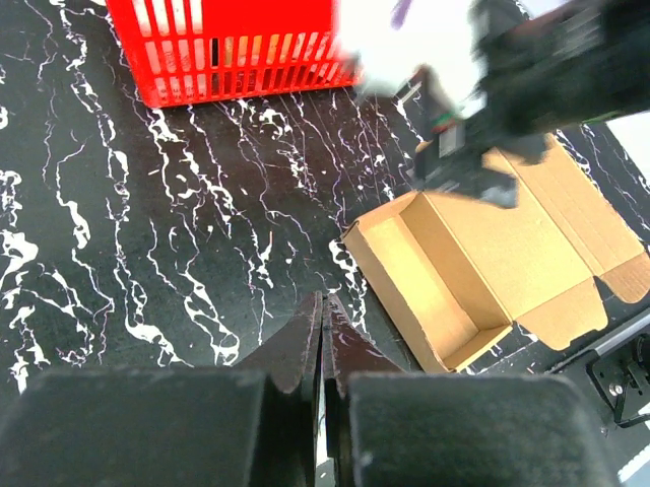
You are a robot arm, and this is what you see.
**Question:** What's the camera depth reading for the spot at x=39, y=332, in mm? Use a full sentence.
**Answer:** The spot at x=39, y=332 has a depth from the camera of 347 mm.

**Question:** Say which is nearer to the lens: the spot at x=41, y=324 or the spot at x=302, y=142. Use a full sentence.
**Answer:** Out of the spot at x=41, y=324 and the spot at x=302, y=142, closest to the camera is the spot at x=41, y=324.

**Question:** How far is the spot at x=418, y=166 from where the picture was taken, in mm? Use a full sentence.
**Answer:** Relative to the camera, the spot at x=418, y=166 sits at a depth of 210 mm.

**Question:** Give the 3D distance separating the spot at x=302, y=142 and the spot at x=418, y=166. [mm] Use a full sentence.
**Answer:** The direct distance between the spot at x=302, y=142 and the spot at x=418, y=166 works out to 309 mm.

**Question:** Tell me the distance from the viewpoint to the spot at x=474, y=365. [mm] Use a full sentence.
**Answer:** From the viewpoint of this photo, the spot at x=474, y=365 is 448 mm away.

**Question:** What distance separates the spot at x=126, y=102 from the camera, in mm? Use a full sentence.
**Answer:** The z-distance from the camera to the spot at x=126, y=102 is 450 mm.

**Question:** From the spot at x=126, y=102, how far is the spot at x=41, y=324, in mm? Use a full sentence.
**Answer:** The vector from the spot at x=126, y=102 to the spot at x=41, y=324 has a length of 256 mm.

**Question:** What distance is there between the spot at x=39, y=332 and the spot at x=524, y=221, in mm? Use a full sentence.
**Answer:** distance from the spot at x=39, y=332 to the spot at x=524, y=221 is roughly 481 mm

